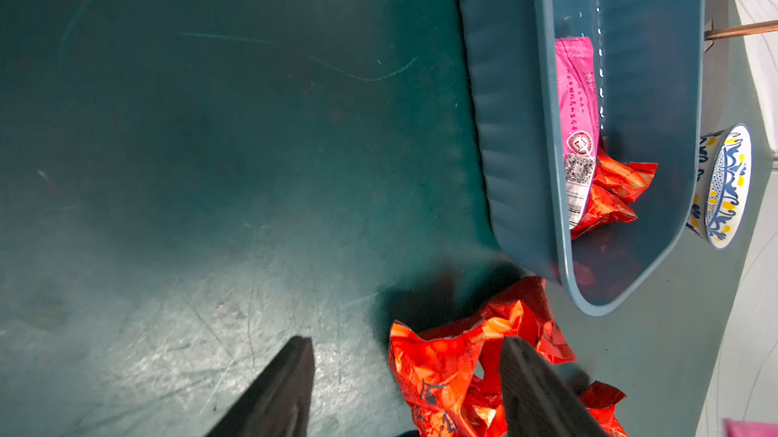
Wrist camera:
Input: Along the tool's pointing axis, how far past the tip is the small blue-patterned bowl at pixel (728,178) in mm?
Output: about 254 mm
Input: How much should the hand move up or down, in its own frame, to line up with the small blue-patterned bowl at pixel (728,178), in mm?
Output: down: 72 mm
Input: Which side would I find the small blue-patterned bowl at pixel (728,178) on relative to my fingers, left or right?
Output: right
